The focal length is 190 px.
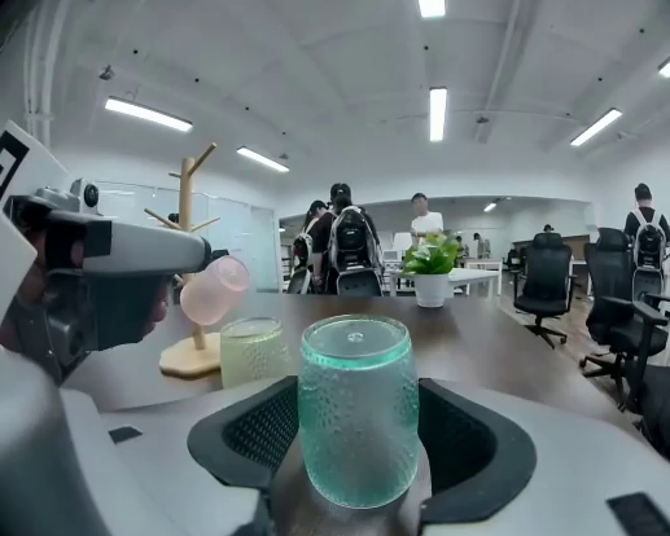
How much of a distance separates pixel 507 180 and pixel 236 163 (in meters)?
6.010

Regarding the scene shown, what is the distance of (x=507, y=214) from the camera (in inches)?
183.22

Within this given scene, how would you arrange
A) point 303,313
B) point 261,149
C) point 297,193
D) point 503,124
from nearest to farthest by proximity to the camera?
point 303,313
point 503,124
point 261,149
point 297,193

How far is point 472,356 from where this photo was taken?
0.237 m

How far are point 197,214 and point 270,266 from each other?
2.186 meters

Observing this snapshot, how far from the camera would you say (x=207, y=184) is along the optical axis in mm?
3565

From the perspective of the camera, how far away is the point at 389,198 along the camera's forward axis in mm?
4238

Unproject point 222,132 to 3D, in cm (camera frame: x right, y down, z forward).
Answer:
(-227.9, -267.3, 329.0)

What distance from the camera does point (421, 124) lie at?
10.634 feet

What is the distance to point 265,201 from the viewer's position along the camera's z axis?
16.214 feet

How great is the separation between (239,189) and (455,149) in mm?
4900

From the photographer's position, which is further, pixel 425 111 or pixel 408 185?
pixel 408 185

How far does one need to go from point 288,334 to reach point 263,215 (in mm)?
5060

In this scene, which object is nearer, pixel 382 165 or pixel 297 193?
pixel 382 165

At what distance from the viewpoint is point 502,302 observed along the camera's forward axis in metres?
2.713

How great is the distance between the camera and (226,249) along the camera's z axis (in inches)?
157.06

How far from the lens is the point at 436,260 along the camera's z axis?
1.540 feet

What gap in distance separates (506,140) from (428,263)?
4.870 meters

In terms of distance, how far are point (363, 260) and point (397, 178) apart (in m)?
3.547

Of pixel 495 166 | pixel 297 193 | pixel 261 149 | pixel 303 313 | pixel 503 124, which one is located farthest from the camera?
pixel 297 193

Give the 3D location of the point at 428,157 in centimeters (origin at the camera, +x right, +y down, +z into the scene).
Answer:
(198.8, -250.2, 374.8)

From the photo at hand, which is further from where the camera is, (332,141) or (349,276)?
(332,141)

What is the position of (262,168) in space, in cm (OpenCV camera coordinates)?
(-190.6, -255.5, 476.1)
